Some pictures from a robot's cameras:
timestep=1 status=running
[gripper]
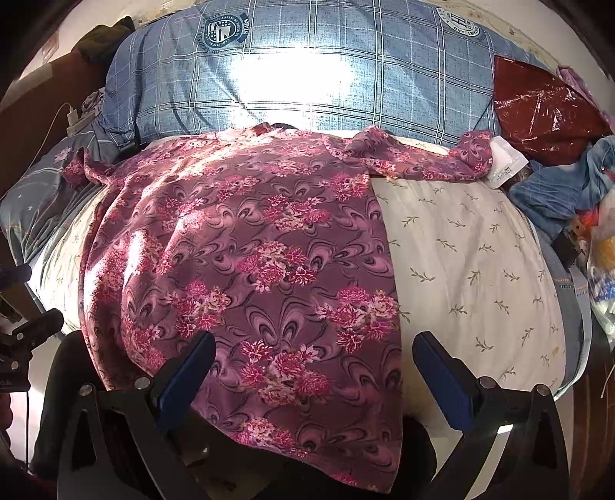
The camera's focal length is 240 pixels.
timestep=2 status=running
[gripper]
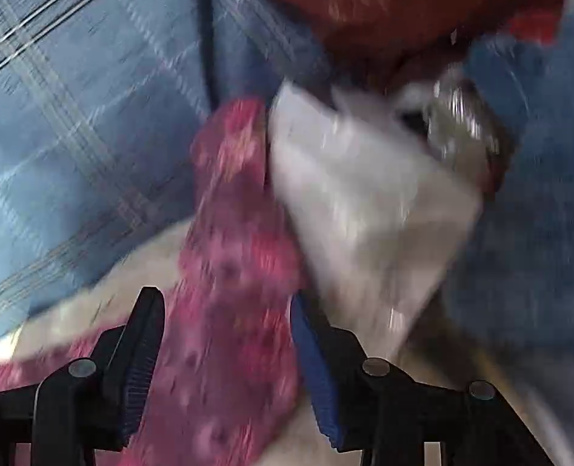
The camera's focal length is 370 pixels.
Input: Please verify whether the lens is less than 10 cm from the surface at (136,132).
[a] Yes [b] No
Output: b
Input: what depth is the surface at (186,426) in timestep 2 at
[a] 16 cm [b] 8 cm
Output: a
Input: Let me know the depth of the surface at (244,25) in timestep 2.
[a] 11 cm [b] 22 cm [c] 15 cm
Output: b
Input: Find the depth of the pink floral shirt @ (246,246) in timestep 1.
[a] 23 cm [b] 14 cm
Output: a
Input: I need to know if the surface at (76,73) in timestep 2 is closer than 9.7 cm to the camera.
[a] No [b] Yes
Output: a
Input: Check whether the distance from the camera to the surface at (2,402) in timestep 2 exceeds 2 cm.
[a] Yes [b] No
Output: a
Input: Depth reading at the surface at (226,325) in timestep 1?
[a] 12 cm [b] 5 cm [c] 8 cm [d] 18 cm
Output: d
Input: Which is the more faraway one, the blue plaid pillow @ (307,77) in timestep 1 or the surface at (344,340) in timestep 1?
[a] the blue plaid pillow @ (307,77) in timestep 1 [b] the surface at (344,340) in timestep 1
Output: a
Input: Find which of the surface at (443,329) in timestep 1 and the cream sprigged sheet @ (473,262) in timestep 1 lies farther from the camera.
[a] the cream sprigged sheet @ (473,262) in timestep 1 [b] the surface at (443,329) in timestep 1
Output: a
